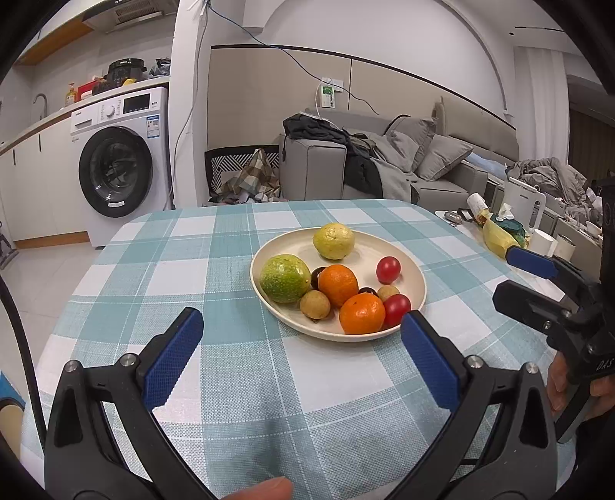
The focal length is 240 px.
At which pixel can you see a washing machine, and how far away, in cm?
(118, 153), 99.7 cm

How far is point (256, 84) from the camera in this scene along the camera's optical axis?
1356mm

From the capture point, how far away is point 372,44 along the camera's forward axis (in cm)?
135.5

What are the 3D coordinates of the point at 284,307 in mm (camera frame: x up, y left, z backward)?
(-66, 17, -228)

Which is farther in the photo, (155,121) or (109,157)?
(109,157)

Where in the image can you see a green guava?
[285, 278]

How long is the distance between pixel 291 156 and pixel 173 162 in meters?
0.618

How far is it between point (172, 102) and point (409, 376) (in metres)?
1.263

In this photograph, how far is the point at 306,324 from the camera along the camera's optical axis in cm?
21.0

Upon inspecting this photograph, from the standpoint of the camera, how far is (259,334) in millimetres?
202

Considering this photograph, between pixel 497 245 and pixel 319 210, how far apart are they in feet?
1.762

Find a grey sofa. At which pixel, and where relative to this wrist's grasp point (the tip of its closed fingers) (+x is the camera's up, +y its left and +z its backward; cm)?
(314, 170), offset (33.7, -5.7, -85.3)

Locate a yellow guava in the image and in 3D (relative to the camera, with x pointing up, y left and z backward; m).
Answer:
[333, 240], at (0.000, -0.039, -0.286)

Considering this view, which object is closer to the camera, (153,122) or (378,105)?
(153,122)

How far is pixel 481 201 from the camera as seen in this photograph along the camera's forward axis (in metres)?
0.656

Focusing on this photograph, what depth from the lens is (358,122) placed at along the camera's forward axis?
1563 millimetres

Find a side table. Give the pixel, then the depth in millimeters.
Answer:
(472, 229), 689 millimeters

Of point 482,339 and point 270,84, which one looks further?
point 270,84

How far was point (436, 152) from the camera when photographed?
51.78 inches

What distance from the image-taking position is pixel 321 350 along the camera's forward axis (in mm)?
191

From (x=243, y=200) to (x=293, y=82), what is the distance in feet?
3.009

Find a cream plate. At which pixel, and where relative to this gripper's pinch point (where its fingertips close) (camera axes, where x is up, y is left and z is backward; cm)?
[407,269], offset (-0.1, -13.4, -14.5)

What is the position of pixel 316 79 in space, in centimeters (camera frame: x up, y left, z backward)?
(116.3, -10.9, -142.3)
